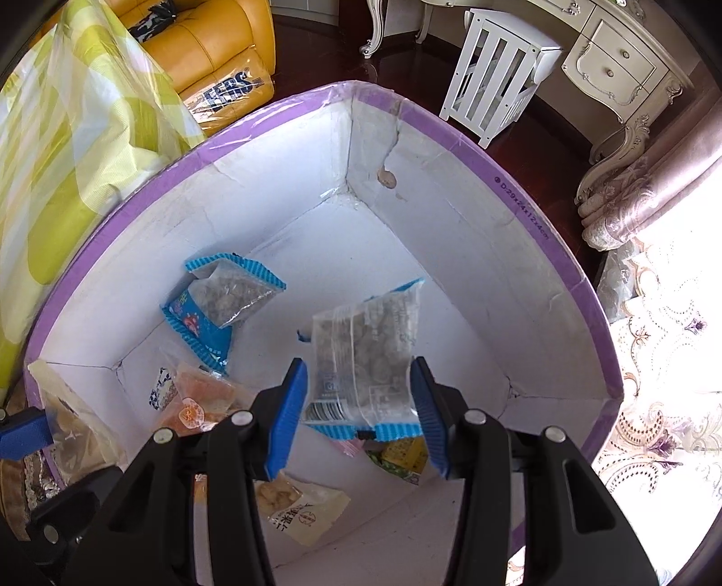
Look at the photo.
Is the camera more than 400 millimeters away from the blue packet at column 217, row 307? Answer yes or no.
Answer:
no
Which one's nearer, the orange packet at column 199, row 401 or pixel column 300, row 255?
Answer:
The orange packet at column 199, row 401 is the nearer one.
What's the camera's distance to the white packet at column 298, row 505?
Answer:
Roughly 15.7 centimeters from the viewpoint.
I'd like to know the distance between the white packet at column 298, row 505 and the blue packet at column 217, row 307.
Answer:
About 15.3 centimeters apart.
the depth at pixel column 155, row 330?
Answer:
Looks like 19.5 centimeters.
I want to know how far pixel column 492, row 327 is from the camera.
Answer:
The camera is 18.8 centimeters from pixel column 492, row 327.
